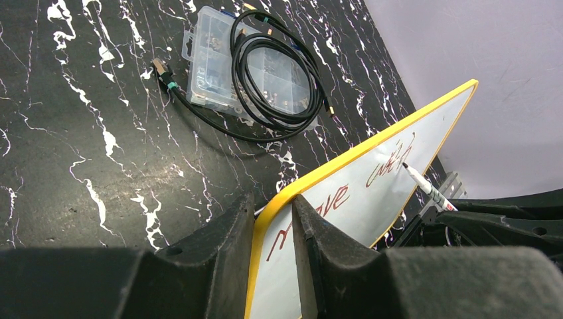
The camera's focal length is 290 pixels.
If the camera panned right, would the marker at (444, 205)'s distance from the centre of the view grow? no
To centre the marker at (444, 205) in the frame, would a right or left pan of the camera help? right
